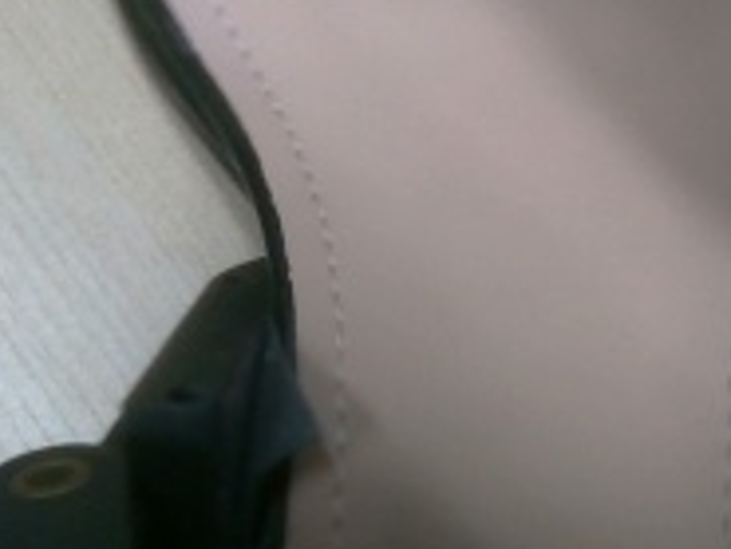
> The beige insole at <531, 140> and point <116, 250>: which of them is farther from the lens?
Point <116, 250> is further away.
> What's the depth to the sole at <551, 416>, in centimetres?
That's 7.9 cm.
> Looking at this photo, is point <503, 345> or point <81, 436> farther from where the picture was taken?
point <81, 436>
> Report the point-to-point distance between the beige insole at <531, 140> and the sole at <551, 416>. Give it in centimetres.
2.6 cm or so.
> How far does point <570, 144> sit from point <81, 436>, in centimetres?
Straight line: 7.3 cm.
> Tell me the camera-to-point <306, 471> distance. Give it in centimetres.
Roughly 8.0 cm from the viewpoint.
